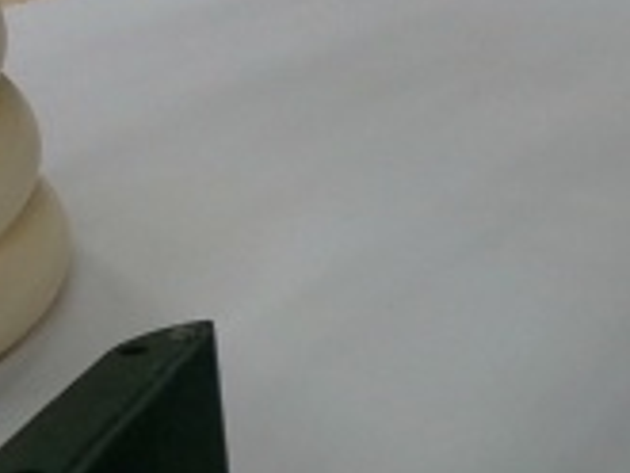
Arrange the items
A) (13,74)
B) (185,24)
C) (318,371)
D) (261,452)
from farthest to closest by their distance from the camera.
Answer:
(185,24), (13,74), (318,371), (261,452)

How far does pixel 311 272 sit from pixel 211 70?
0.147 metres

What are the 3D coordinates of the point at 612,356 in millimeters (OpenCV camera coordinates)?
(90, 36, 239)

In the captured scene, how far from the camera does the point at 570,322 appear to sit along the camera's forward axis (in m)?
0.252

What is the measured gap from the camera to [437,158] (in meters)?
0.328

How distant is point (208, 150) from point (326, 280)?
0.090 m

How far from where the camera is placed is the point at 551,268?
0.273 meters

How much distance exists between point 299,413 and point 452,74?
0.687 ft

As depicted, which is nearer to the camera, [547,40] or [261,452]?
[261,452]

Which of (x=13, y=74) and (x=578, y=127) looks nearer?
(x=578, y=127)

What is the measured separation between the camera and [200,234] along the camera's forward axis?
29.4 centimetres

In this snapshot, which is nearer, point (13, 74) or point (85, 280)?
point (85, 280)

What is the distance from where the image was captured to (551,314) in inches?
10.06

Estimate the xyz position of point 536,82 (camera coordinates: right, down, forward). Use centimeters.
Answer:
(10.3, -7.2, 37.9)

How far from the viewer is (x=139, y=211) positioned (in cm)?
30.6

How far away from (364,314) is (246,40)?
199 mm

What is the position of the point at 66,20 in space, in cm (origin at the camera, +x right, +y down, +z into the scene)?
(-11.4, -10.1, 43.1)

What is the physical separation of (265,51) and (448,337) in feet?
0.668

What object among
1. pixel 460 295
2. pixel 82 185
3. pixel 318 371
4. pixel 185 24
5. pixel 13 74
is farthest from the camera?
pixel 185 24

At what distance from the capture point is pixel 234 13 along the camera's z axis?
43.8cm

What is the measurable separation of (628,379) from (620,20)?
0.870 ft

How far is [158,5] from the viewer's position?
1.460 feet

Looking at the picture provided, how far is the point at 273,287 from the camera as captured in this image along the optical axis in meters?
0.271
